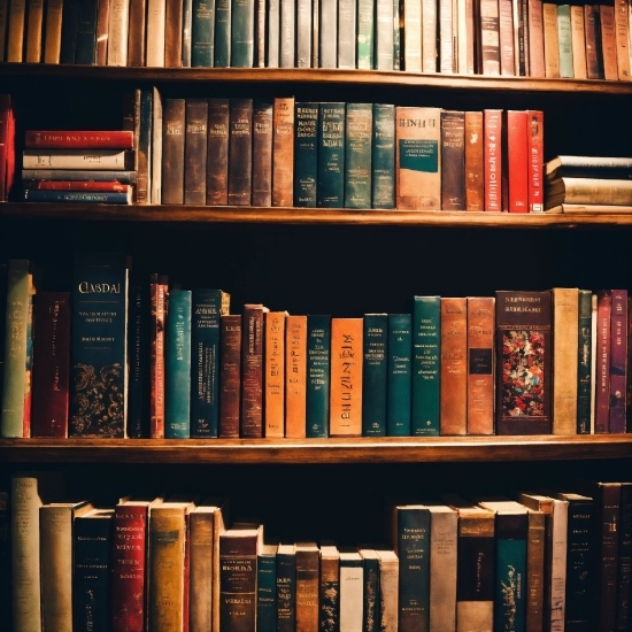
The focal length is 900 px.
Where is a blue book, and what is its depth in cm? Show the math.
Location: (178, 365)
Opposite edges: (176, 438), (179, 290)
Size in pixels = √((179 - 176)² + (438 - 290)²) = 148 px
Real size ≈ 22.2 cm
Depth = focal length × real size / size in pixels = 900 × 22.2 / 148 = 135.0 cm
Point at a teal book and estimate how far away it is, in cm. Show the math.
Location: (99, 345)
Opposite edges: (97, 434), (101, 253)
Size in pixels = √((101 - 97)² + (434 - 253)²) = 181 px
Real size ≈ 27.0 cm
Depth = focal length × real size / size in pixels = 900 × 27.0 / 181 = 134.3 cm
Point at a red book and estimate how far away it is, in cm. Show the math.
Location: (51, 364)
Opposite edges: (48, 436), (53, 292)
Size in pixels = √((53 - 48)² + (436 - 292)²) = 144 px
Real size ≈ 21.3 cm
Depth = focal length × real size / size in pixels = 900 × 21.3 / 144 = 133.1 cm
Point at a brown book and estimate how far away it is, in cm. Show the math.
Location: (454, 367)
Opposite edges: (454, 299), (454, 433)
Size in pixels = 433 - 299 = 134 px
Real size ≈ 20.4 cm
Depth = focal length × real size / size in pixels = 900 × 20.4 / 134 = 137.0 cm
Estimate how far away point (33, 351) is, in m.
1.340
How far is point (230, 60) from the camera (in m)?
1.368
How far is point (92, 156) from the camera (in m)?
1.340
